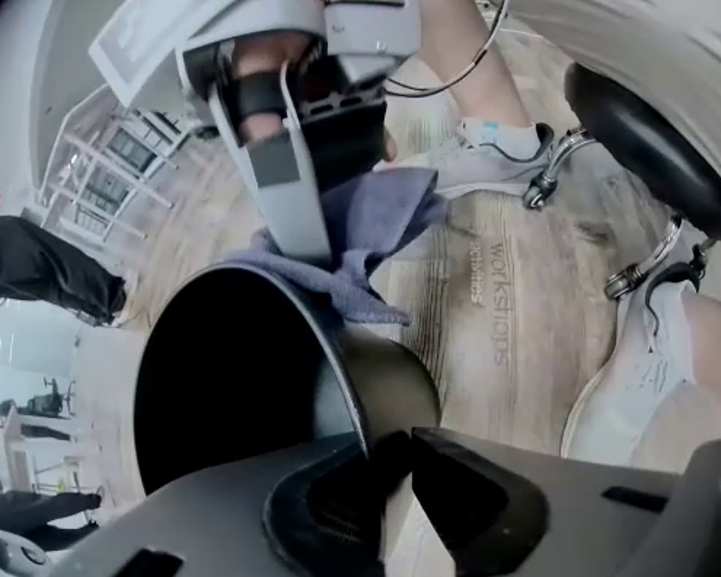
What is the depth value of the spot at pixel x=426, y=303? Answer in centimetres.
31.8
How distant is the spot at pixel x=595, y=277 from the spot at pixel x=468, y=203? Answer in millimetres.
244
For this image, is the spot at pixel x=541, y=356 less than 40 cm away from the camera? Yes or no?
yes
